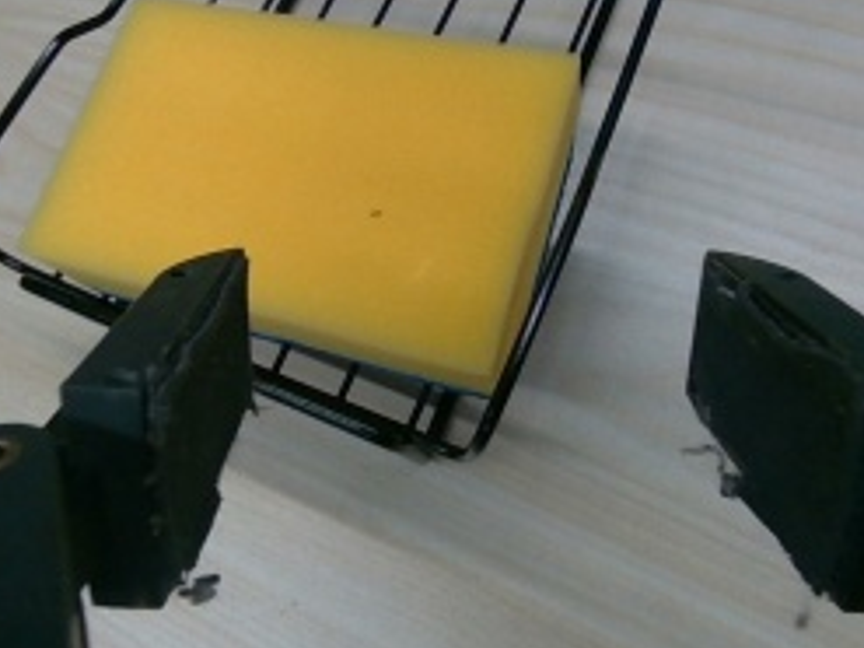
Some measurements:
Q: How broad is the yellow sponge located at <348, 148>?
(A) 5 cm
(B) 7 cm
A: (B)
